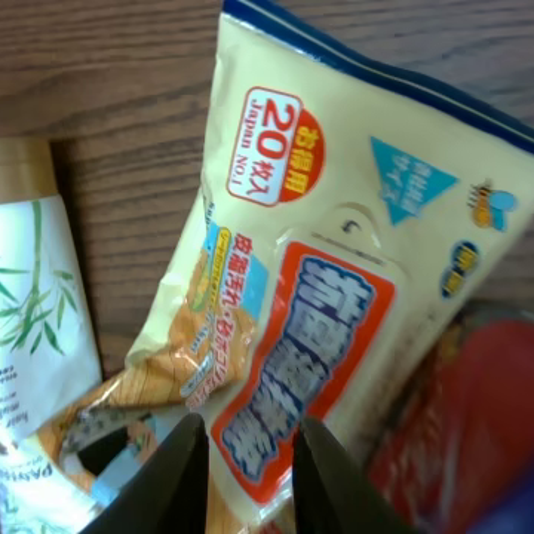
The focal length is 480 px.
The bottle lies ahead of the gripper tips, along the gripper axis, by 103 millimeters.
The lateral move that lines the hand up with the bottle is 96 millimeters to the left.
